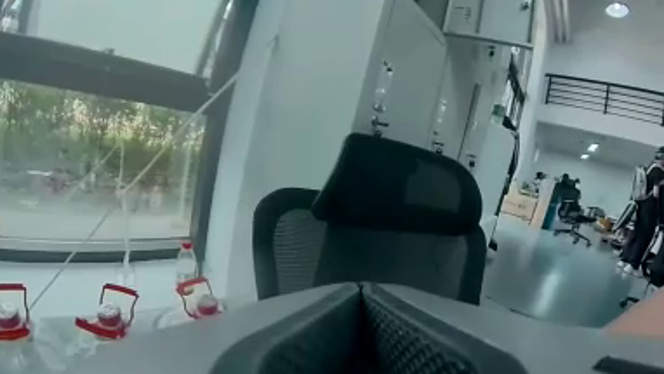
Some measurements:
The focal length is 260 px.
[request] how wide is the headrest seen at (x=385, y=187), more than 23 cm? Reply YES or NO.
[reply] NO
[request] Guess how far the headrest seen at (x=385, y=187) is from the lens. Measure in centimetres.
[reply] ~48.7 cm
